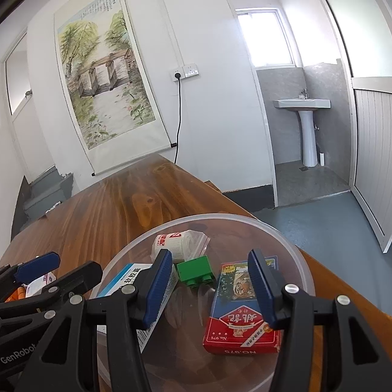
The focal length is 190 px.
[request] Depth ordering question: the red card pack located at column 241, row 308 in front of the green brick located at column 196, row 270 relative to the camera? Yes or no?
[reply] Yes
[request] Would you say the bagged bandage roll located at column 176, row 243 lies more than 50 centimeters from where the camera is? Yes or no?
[reply] No
[request] how far the bagged bandage roll located at column 176, row 243 from the surface at column 88, row 95
[reply] 147.9 centimeters
[request] How much distance separates the camera from the blue-white medicine box located at column 128, row 276?
[reply] 18.1 centimeters
[request] Give me the range from the camera to the surface at column 258, row 103.
[reply] 106.8 centimeters
[request] Distance of the green brick located at column 196, row 270 relative to the surface at column 220, row 316?
[reply] 5.1 centimeters
[request] Tell me how far into the scene the surface at column 149, row 138 sits, measured from the camera.
[reply] 125.0 centimeters
[request] What's the depth to the surface at column 88, row 95?
[reply] 110.6 centimeters
